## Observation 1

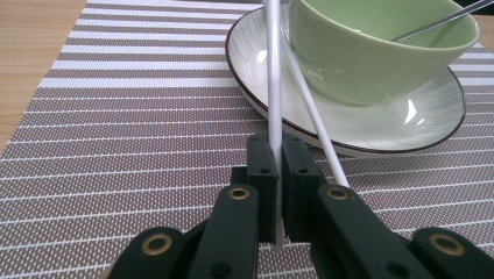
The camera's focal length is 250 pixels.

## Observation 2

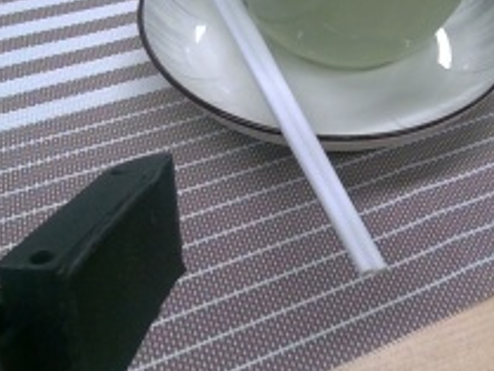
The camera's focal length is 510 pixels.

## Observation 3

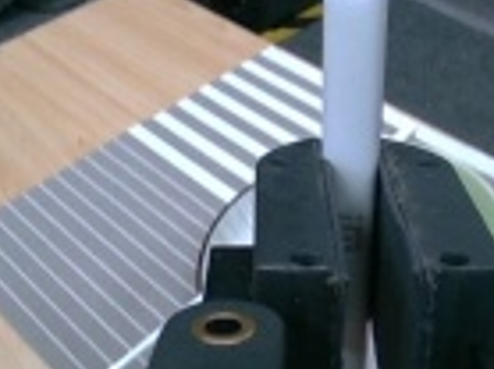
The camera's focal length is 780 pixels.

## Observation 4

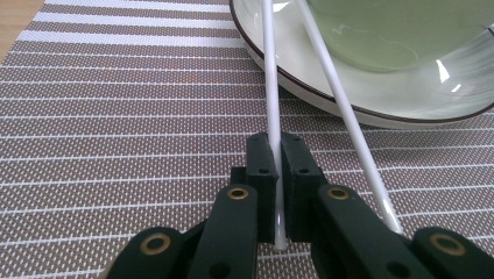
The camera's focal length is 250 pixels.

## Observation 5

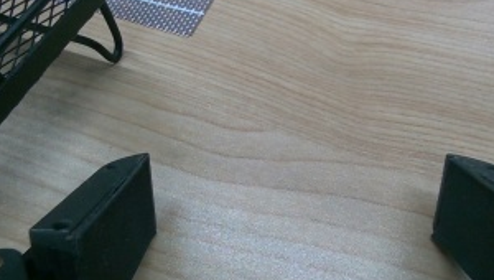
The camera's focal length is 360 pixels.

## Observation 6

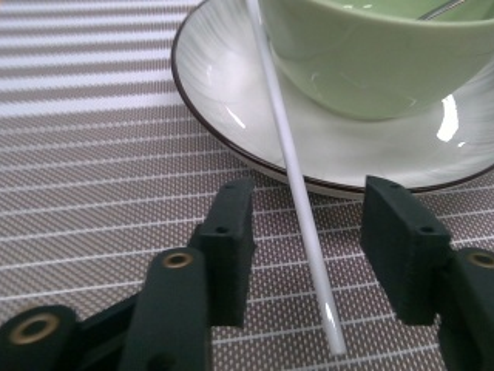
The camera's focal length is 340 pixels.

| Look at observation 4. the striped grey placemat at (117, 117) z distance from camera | 13.8 cm |
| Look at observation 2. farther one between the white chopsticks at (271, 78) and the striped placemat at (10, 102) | the striped placemat |
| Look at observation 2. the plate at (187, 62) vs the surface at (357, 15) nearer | the surface at (357, 15) |
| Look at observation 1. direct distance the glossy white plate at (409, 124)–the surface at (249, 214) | 17.5 cm |
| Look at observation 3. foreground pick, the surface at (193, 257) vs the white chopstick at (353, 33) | the white chopstick at (353, 33) |
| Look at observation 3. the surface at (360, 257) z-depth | 9.8 cm |
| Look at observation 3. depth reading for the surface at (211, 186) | 52.1 cm |
